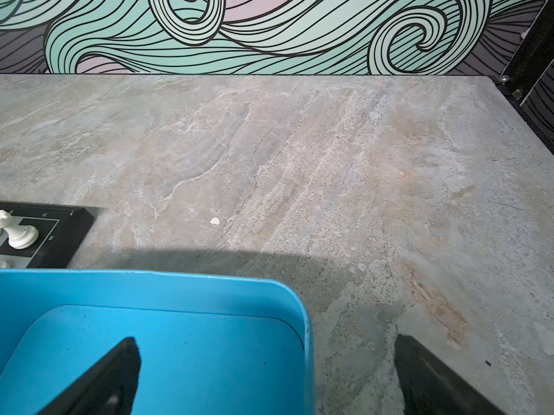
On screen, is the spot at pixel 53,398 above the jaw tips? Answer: No.
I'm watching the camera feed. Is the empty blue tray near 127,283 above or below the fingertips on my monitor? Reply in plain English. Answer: In the image, the empty blue tray near 127,283 is above the fingertips.
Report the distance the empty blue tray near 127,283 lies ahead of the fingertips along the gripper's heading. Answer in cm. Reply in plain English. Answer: Looks like 4.5 cm.
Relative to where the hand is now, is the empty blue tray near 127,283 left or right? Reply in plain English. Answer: Left.
